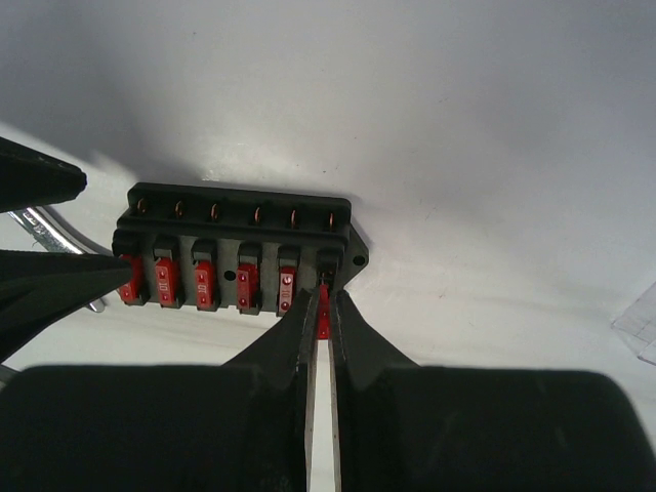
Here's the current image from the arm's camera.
**Give me the depth of point <140, 194>. Use inches. Return JSON.**
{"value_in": 6.4}

**How far does the camera sit from point <540, 171>? Use inches. Return JSON.**
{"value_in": 6.3}

**Which sits further from the lens, point <245, 343> or point <315, 295>? Return JSON.**
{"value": "point <245, 343>"}

**What's farther from the viewpoint: point <181, 80> or point <83, 380>? Return JSON.**
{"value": "point <181, 80>"}

**What distance separates point <83, 380> from point <181, 80>? Use inches. Return JSON.**
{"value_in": 5.6}

